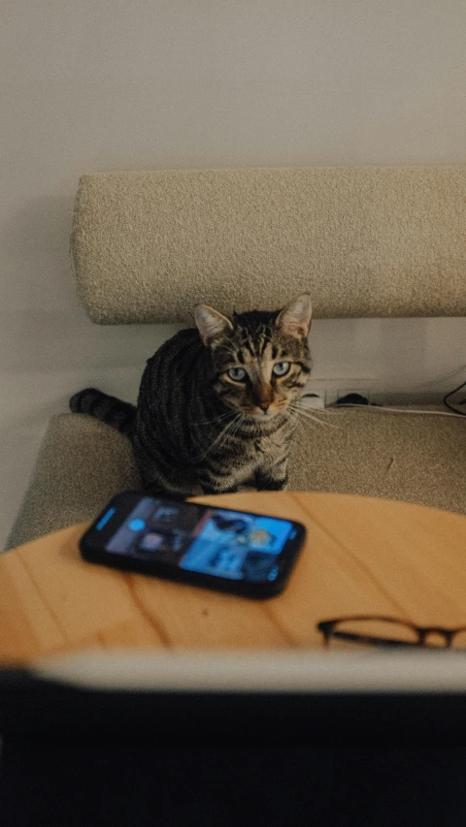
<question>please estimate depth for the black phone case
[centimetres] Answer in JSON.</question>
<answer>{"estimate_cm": 60.7}</answer>
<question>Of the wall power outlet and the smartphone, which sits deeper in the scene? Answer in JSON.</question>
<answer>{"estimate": "wall power outlet"}</answer>
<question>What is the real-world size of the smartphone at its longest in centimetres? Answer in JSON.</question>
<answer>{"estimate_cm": 14.1}</answer>
